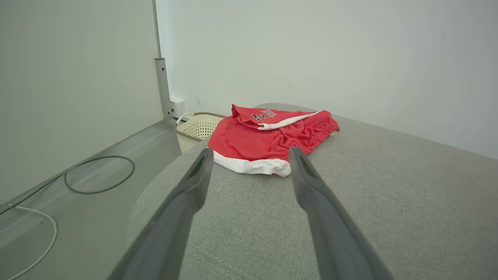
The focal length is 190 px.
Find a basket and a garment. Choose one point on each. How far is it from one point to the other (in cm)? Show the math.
Basket: at (199, 131), depth ≈ 90.6 cm
Garment: at (255, 136), depth ≈ 33.8 cm
Offset across the image ≈ 23.7 cm
Depth offset = 90.6 - 33.8 = 56.8 cm
Straight-line distance = √(offset across the image² + depth offset²) = √(23.7² + 56.8²) = 61.5 cm
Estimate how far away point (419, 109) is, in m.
0.56
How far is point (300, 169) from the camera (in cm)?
8.4
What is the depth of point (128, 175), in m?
0.72
